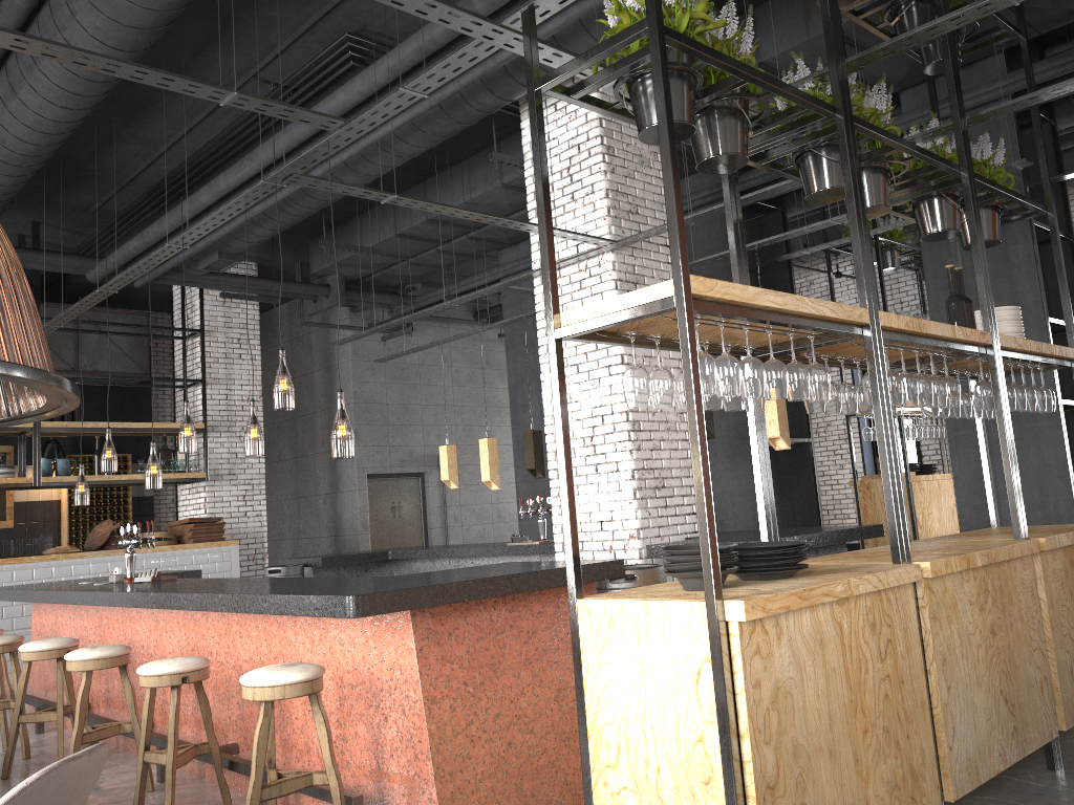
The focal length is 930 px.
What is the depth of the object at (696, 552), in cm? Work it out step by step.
Edges: (655, 554), (738, 554)
Actual size: about 27.9 cm
Size in pixels = 738 - 655 = 83 px
Depth = focal length * actual size / size in pixels = 930 * 27.9 / 83 = 312.6 cm
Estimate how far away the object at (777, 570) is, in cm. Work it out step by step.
Edges: (738, 567), (808, 567)
Actual size: about 25.4 cm
Size in pixels = 808 - 738 = 70 px
Depth = focal length * actual size / size in pixels = 930 * 25.4 / 70 = 337.5 cm
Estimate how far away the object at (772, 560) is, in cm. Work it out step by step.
Edges: (737, 557), (806, 557)
Actual size: about 24.7 cm
Size in pixels = 806 - 737 = 69 px
Depth = focal length * actual size / size in pixels = 930 * 24.7 / 69 = 332.9 cm
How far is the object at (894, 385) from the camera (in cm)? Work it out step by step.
Edges: (889, 367), (895, 413)
Actual size: about 23.3 cm
Size in pixels = sqrt((895 - 889)^2 + (413 - 367)^2) = 46 px
Depth = focal length * actual size / size in pixels = 930 * 23.3 / 46 = 471.1 cm
